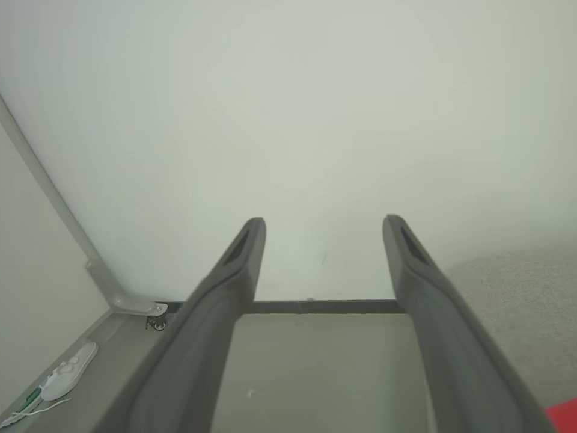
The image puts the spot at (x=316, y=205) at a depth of 24.7 in.
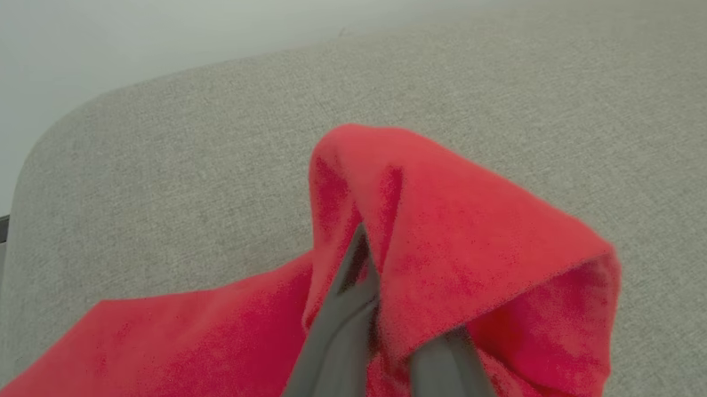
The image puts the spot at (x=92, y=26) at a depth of 18.8 in.
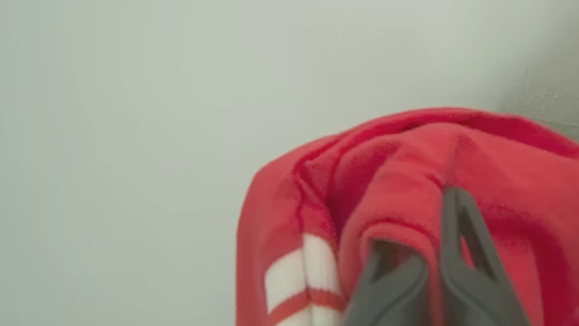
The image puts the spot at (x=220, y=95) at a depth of 25.0 in.
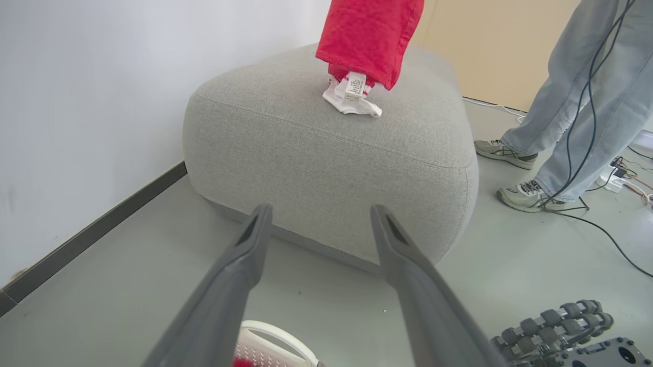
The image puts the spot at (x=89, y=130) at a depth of 18.1 in.
